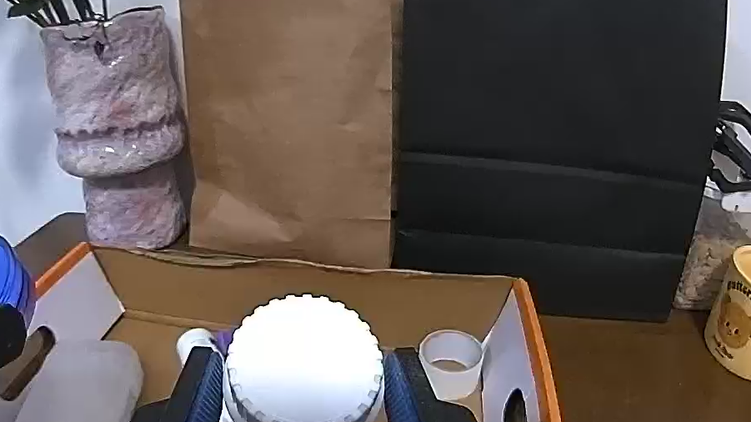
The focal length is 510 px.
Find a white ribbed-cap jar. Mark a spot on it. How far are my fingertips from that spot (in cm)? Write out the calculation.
Where the fingertips would meet: pixel (309, 366), depth: about 12.9 cm
White ribbed-cap jar: pixel (303, 359), depth: about 11.5 cm
Forward = object depth - fingertip depth = 11.5 - 12.9 = -1.4 cm
Right of the fingertips: about -0.1 cm
Down from the fingertips: about -0.6 cm
Straight-line distance = sqrt(forward^2 + right^2 + down^2) = sqrt((-1.4)^2 + (-0.1)^2 + (-0.6)^2) = 1.5 cm
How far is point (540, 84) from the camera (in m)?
0.328
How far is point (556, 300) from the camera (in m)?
0.384
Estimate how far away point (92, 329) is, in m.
0.365
